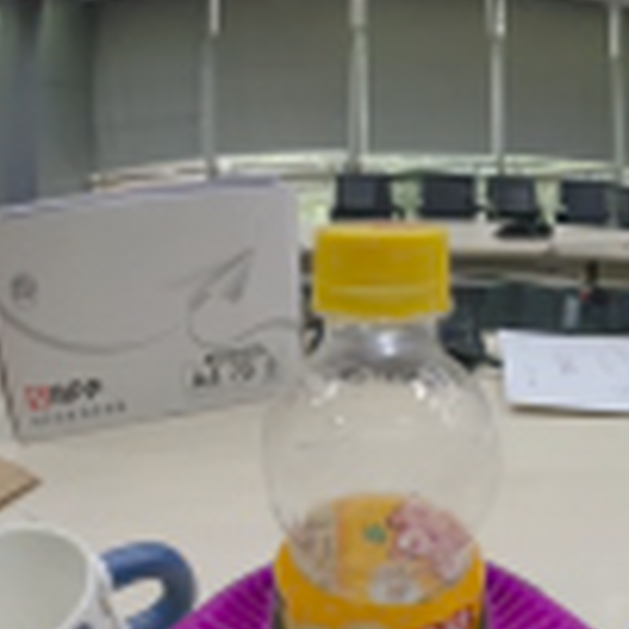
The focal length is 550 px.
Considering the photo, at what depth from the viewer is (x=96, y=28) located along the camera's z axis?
4.671 m

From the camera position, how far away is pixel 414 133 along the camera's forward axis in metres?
4.988

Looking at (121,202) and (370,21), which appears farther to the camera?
(370,21)

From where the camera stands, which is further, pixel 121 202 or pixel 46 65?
pixel 46 65

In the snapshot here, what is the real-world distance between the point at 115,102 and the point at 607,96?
16.404 feet

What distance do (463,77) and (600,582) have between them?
5.336 m

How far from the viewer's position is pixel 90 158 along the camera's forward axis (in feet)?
16.208

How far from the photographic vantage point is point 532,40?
4.668m

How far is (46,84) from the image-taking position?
407.4 centimetres

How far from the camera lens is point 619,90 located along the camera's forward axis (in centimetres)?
474.0

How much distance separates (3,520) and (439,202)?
468.6cm

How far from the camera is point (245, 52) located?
4785 mm

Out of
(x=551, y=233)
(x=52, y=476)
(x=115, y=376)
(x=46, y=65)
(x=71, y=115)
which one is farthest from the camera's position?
(x=71, y=115)

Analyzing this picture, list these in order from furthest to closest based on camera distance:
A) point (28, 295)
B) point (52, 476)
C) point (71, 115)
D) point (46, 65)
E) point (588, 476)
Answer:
point (71, 115)
point (46, 65)
point (28, 295)
point (52, 476)
point (588, 476)

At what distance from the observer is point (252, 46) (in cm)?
476.7

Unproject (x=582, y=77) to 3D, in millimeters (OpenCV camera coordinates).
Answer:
(2655, -2514, 4734)

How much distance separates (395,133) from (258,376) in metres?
4.852

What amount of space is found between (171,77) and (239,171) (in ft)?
3.932

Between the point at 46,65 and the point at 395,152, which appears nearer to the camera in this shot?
the point at 46,65

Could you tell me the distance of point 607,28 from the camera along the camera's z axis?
4563 mm

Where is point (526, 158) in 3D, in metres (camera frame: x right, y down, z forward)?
(2.068, -1.599, 5.006)

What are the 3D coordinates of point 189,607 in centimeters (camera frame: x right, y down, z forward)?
(-6.6, 14.3, 23.8)

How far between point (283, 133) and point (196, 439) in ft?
15.970
